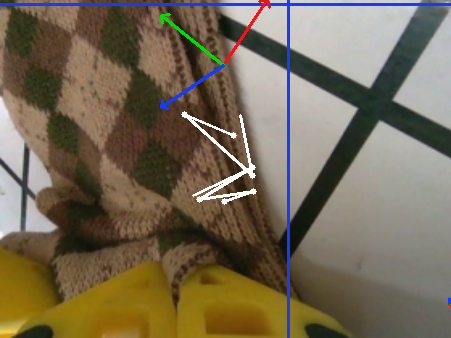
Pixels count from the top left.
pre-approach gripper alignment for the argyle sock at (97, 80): 2.0 centimetres left / 4.0 centimetres up.
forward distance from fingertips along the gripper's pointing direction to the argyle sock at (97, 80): 2.8 centimetres.
